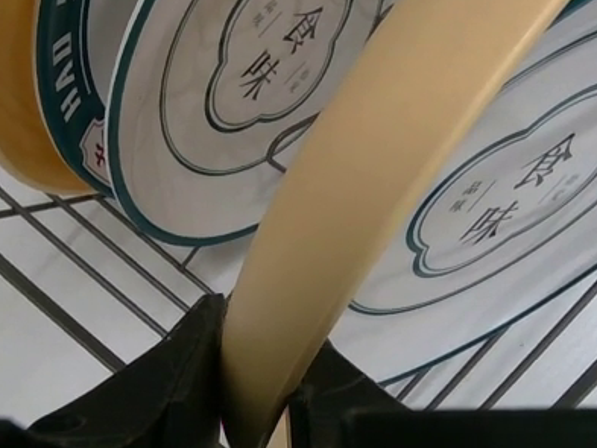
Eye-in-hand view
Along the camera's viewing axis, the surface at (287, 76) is 23.3 cm out.
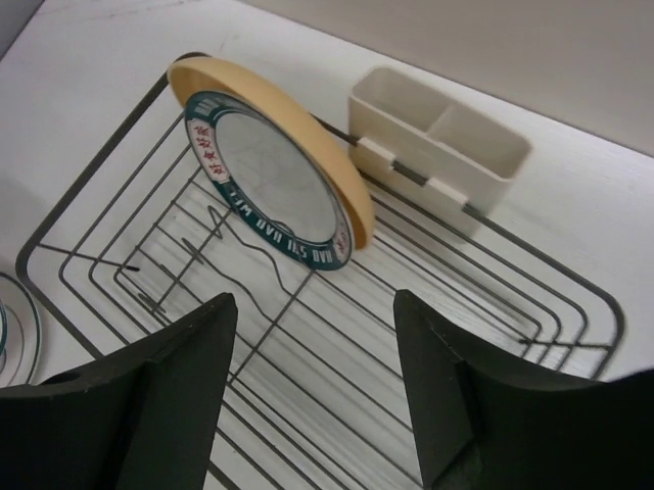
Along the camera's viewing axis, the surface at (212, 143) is 34.7 cm out.
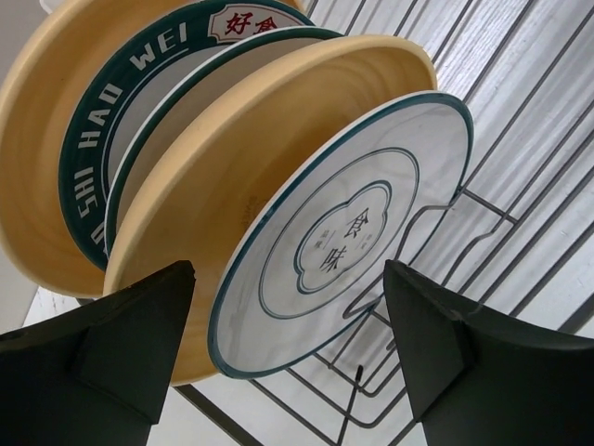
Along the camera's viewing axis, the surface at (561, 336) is 7.0 cm out.
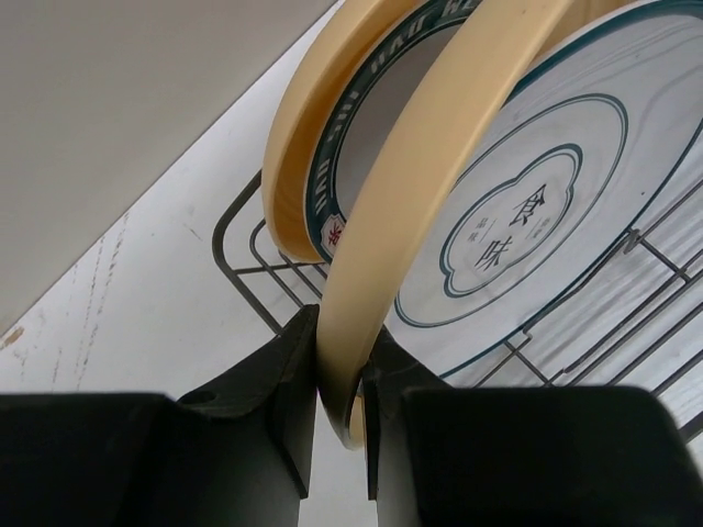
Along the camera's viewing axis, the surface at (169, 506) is 3.9 cm out.
